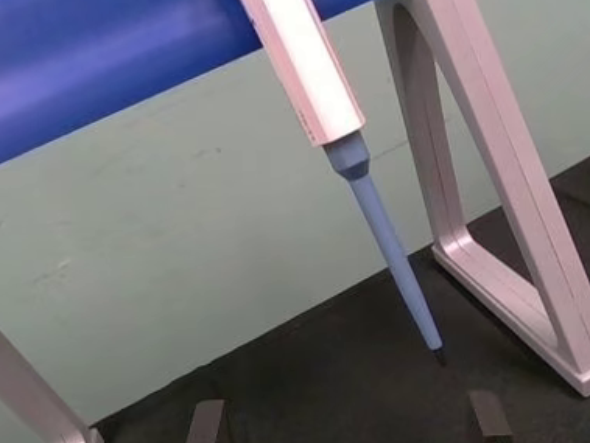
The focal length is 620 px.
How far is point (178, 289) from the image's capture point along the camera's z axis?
0.715 meters

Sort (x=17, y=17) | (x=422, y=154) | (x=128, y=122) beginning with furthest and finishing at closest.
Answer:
1. (x=128, y=122)
2. (x=422, y=154)
3. (x=17, y=17)

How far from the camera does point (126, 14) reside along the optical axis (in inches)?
9.91

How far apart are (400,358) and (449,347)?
0.093 feet

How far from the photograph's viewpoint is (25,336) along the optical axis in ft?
2.277

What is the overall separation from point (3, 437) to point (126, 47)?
61.9cm

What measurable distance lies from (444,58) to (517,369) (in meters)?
0.157

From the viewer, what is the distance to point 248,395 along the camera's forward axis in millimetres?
378

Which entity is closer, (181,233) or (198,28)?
(198,28)

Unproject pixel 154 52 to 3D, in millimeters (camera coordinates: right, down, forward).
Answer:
(-58, -71, 255)

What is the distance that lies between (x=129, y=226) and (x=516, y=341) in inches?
18.29

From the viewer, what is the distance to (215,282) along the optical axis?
0.723m

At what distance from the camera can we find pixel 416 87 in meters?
0.317

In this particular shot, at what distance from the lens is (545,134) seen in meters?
0.770

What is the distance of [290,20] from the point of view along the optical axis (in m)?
0.222

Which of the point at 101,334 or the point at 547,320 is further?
the point at 101,334

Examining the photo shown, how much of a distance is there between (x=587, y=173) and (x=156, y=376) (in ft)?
1.764

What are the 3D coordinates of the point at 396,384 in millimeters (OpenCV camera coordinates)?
(54, 87, 331)

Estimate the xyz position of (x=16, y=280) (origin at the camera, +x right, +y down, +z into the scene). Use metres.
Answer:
(-0.292, 0.061, 0.666)

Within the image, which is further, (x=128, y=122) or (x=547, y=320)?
(x=128, y=122)

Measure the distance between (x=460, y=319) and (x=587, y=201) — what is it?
4.80 inches

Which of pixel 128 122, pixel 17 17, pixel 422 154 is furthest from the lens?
pixel 128 122

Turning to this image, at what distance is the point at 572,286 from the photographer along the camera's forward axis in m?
0.255
